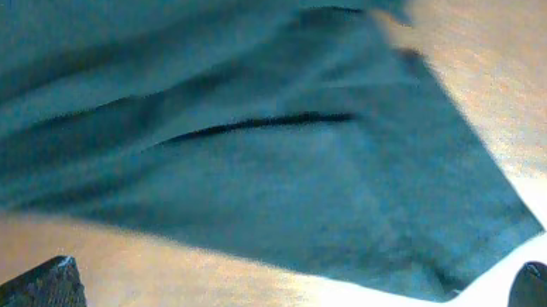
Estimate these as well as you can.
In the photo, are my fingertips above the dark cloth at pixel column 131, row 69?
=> no
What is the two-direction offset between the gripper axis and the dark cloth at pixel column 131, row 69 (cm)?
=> 13.9 left, then 5.3 down
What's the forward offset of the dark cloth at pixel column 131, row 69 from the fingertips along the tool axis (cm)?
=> 29.1
